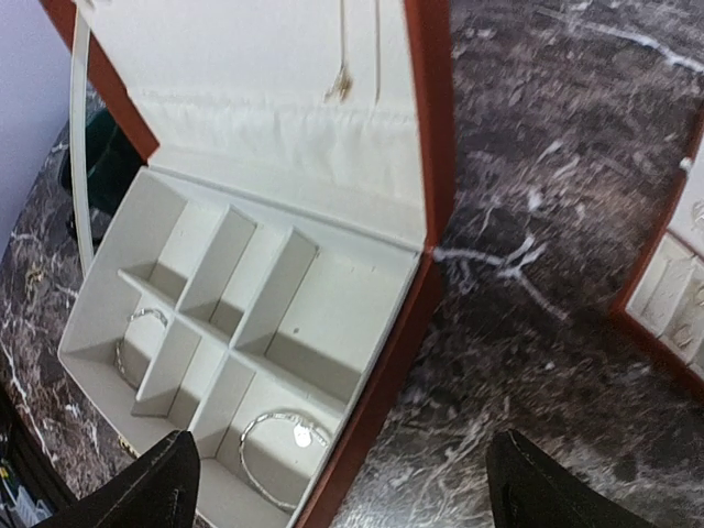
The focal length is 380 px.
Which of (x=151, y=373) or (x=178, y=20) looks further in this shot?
(x=151, y=373)

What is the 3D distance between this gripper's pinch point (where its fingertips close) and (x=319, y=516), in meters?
0.10

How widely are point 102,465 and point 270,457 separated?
0.615 feet

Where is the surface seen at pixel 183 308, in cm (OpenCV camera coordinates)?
(-10.5, 2.9, 23.3)

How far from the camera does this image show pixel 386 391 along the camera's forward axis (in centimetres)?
17.7

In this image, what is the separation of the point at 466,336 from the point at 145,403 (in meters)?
0.21

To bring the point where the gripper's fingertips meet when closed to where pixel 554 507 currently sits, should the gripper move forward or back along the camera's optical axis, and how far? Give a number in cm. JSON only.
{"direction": "back", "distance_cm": 3.5}

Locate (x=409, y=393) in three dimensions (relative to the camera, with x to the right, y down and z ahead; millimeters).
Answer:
(38, 72, 203)

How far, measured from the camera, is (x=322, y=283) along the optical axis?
0.24 meters

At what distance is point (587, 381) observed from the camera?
16.9cm

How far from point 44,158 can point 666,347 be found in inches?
32.32

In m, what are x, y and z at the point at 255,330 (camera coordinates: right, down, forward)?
(-0.052, 0.040, 0.222)

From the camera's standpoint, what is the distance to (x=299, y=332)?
235mm

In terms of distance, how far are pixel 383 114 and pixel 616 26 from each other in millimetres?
284

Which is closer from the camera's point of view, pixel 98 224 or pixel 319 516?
pixel 319 516

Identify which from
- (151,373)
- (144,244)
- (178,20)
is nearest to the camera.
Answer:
(178,20)

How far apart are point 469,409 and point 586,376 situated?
6.9cm

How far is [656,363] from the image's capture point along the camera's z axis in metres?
0.16

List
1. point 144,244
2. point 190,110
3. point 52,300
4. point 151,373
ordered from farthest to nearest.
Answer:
point 52,300
point 144,244
point 151,373
point 190,110

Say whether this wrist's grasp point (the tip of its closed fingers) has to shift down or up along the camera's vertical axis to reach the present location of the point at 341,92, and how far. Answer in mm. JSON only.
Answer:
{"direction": "up", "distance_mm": 119}

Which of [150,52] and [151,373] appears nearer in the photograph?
[150,52]

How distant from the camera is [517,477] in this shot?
7.7cm

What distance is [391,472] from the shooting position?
0.626 ft

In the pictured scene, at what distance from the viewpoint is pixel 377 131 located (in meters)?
0.14

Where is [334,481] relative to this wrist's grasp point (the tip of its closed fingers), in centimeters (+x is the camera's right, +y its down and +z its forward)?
(-0.4, 5.1, 6.6)

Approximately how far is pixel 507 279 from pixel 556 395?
7.2cm

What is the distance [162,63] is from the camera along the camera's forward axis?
17.5cm
